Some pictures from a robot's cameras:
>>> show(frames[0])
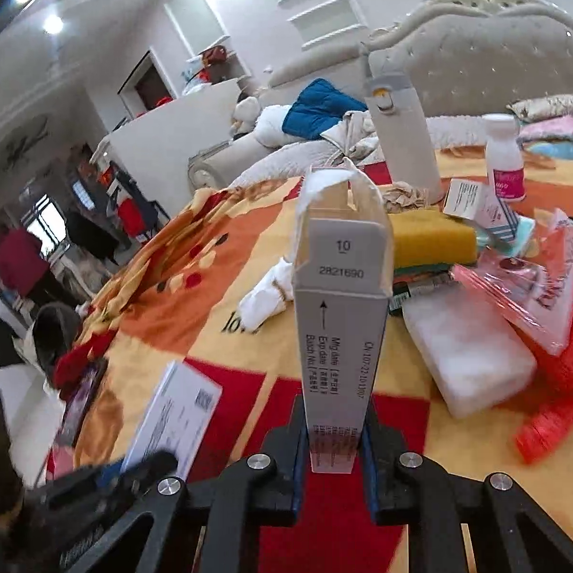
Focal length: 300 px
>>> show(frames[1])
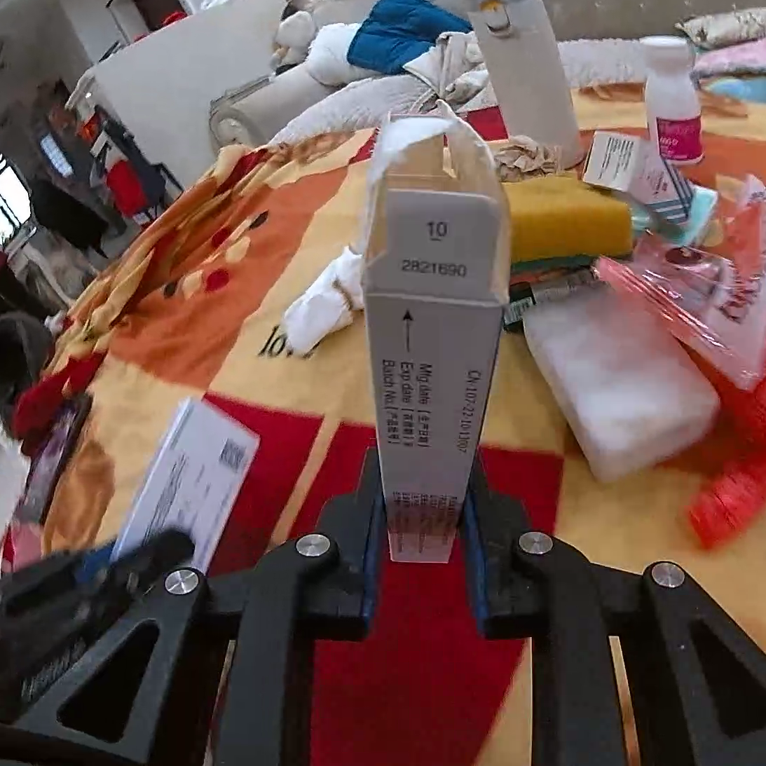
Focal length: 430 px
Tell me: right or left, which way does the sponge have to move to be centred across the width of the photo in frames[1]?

Left.

